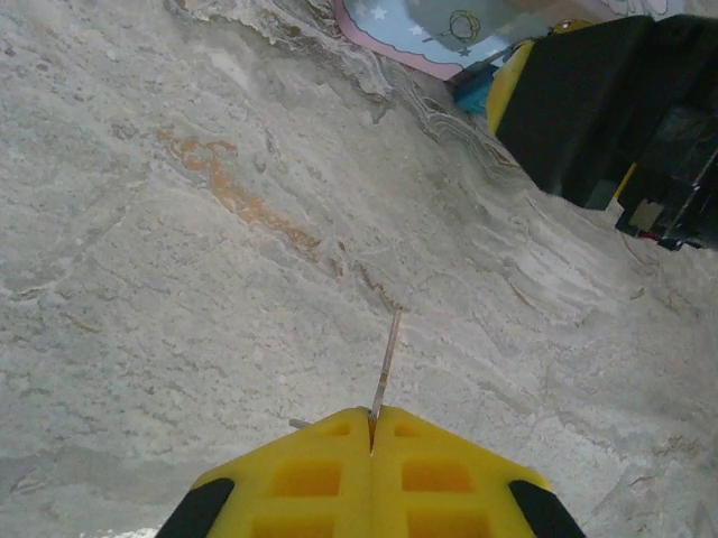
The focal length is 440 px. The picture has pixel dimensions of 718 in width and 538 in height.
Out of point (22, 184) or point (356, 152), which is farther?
point (356, 152)

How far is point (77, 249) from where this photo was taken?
0.446 feet

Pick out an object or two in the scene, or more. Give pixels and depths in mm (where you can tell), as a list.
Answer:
- key (387, 361)
- marbled table (169, 281): 150 mm

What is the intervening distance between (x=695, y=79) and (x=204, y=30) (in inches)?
6.55

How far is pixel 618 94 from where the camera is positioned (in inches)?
5.62

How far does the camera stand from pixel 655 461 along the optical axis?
318mm

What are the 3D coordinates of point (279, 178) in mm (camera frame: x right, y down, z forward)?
(-34, -36, 176)

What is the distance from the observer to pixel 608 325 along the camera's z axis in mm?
300

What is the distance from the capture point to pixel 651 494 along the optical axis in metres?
0.31

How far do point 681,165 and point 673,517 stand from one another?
1.047 ft

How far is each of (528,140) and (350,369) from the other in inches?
4.50

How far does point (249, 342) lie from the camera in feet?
0.54

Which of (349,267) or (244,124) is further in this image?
(349,267)

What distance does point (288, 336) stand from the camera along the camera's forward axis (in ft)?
0.56

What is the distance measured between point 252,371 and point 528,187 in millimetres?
195

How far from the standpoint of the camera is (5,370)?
12.3 cm

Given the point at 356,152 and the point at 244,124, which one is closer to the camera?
the point at 244,124

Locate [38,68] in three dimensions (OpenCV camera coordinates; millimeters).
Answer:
(-101, -62, 135)
